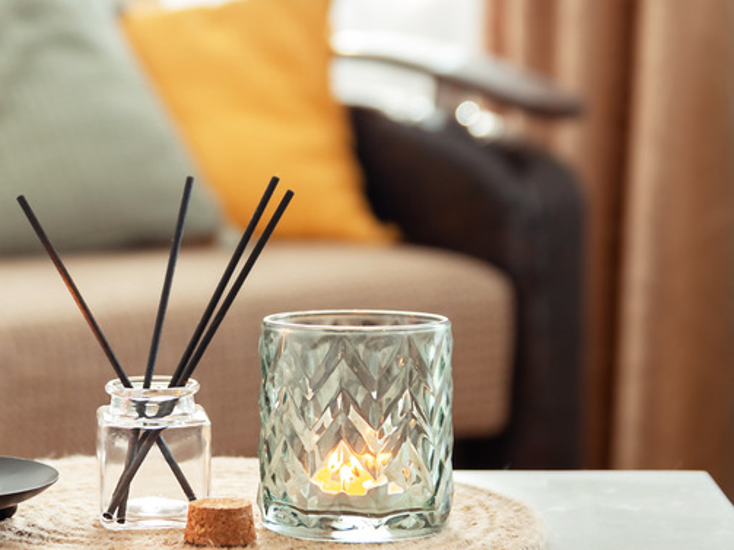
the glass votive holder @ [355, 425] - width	8.5 cm.
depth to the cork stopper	93.5 cm.
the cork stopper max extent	3.1 cm.
